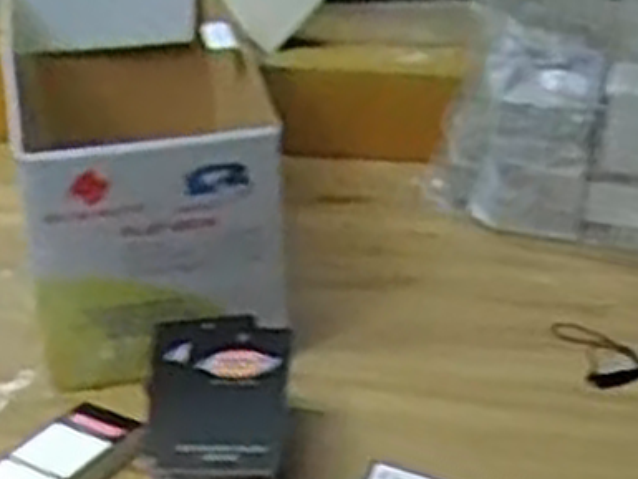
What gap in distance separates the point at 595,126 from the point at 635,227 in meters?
0.067

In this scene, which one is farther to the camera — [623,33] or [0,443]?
[623,33]

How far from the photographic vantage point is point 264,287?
0.669 metres

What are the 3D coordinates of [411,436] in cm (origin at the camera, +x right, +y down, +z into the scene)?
(4.5, 9.6, 63.8)

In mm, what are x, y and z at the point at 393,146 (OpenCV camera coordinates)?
(52, -64, 915)

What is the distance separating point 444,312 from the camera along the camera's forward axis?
2.423 feet

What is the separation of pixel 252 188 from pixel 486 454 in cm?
17.1

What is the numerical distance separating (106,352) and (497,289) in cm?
23.1

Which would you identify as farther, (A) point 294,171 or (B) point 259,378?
(A) point 294,171

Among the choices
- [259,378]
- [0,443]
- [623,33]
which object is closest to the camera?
[259,378]

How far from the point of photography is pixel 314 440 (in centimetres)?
64.1

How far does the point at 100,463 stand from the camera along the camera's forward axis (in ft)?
1.993

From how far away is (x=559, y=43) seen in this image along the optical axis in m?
0.775

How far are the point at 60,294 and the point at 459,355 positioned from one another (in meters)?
0.208

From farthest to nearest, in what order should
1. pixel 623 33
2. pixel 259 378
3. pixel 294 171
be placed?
pixel 294 171, pixel 623 33, pixel 259 378

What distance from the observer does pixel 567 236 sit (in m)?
0.800

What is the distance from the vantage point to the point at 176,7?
0.869 meters

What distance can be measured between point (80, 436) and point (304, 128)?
347 mm

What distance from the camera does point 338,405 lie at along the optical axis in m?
0.659

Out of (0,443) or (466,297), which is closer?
(0,443)

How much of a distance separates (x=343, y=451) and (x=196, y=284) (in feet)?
0.368

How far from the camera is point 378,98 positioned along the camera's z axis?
0.895 metres

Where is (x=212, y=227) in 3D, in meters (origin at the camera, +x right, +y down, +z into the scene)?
(-0.052, -0.006, 0.651)
